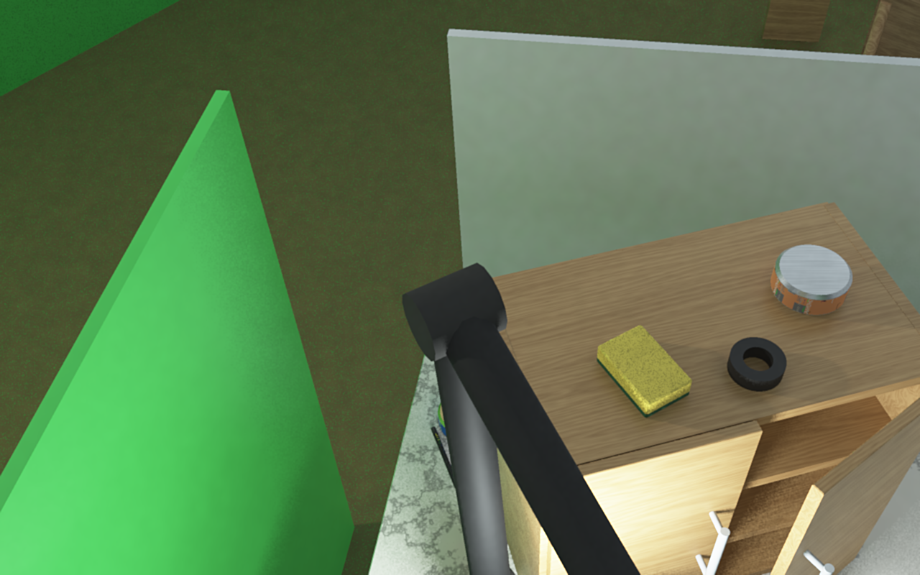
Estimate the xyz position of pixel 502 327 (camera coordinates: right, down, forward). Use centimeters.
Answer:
(3.6, 3.4, 80.1)

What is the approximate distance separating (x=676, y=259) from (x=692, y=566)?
0.40 meters

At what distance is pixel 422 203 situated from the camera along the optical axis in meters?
3.08

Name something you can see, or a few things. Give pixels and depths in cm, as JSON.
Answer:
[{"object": "can", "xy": [811, 279], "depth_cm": 106.6}, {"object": "sponge", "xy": [643, 371], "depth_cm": 100.5}]

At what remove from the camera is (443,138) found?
129.74 inches

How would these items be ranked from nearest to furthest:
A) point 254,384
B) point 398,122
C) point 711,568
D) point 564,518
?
point 564,518, point 711,568, point 254,384, point 398,122

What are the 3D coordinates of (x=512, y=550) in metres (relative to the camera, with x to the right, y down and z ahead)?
(0.075, 0.376, 1.352)

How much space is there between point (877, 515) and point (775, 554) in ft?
0.55

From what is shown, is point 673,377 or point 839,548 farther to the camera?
point 839,548

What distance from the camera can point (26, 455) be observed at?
3.133ft

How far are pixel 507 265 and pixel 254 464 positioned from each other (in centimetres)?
68.7

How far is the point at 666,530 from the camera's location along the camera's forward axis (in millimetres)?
1104

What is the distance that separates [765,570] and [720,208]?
0.70m

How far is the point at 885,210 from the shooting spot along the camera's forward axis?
1.69m

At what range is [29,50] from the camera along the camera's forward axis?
3576mm

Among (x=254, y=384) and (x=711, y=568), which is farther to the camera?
(x=254, y=384)

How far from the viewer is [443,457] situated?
148.0cm

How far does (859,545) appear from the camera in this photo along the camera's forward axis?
1.29 meters
